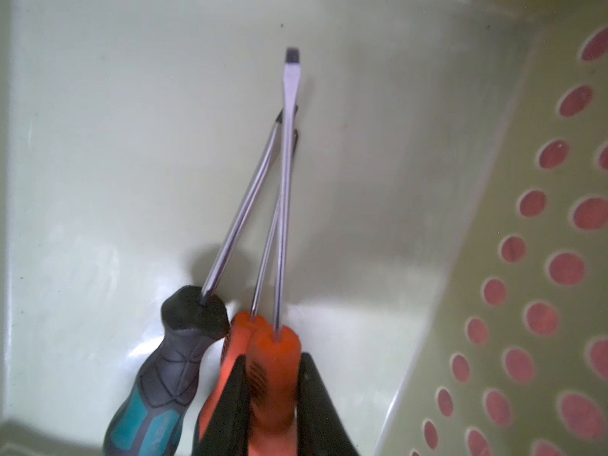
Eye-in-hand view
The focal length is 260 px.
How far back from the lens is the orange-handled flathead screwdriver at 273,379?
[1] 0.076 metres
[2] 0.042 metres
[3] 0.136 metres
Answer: [1] 0.076 metres
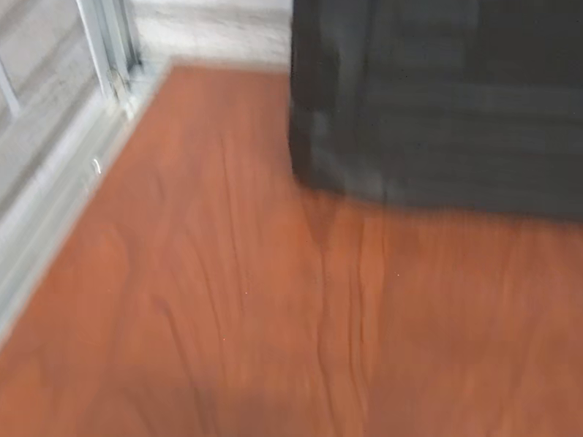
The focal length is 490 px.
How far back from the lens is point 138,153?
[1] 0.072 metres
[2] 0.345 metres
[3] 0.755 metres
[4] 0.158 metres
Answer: [2] 0.345 metres
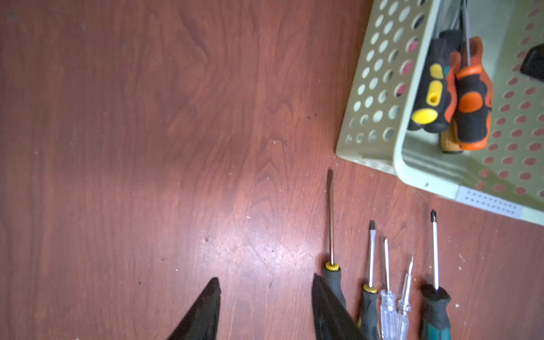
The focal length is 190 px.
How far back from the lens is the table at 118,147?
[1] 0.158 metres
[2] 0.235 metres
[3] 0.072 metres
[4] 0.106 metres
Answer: [1] 0.158 metres
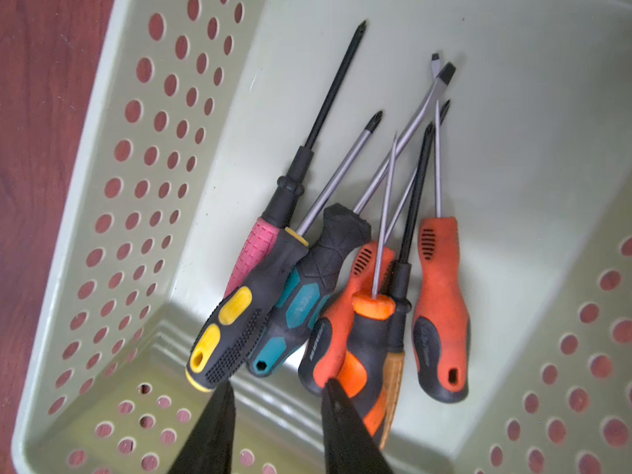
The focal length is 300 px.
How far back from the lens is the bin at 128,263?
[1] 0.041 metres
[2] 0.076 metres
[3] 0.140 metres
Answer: [3] 0.140 metres
